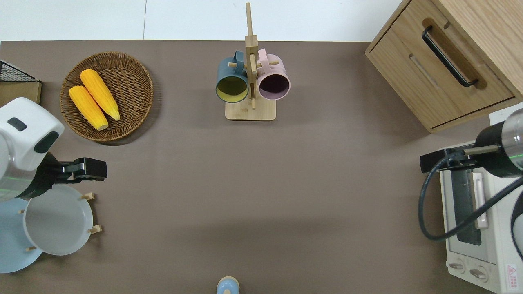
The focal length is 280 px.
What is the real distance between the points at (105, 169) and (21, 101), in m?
0.162
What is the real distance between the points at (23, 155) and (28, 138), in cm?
2.1
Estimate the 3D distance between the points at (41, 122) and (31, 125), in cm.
1.0
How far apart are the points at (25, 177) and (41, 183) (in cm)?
4.1
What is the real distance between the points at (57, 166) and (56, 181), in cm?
3.8
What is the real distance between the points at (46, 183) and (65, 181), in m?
0.050
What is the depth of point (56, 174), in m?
0.403
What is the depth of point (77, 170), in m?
0.424
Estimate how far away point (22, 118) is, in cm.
33.8
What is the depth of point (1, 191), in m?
0.318
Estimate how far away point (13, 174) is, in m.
0.319
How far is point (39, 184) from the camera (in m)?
0.376
